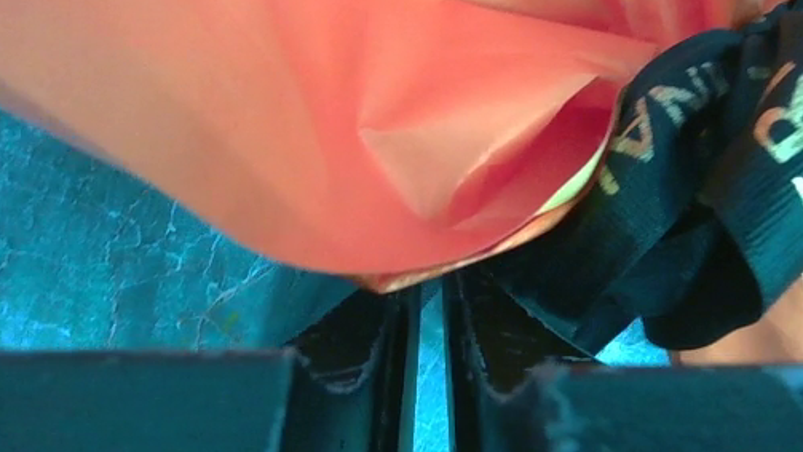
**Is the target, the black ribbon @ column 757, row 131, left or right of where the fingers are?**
right

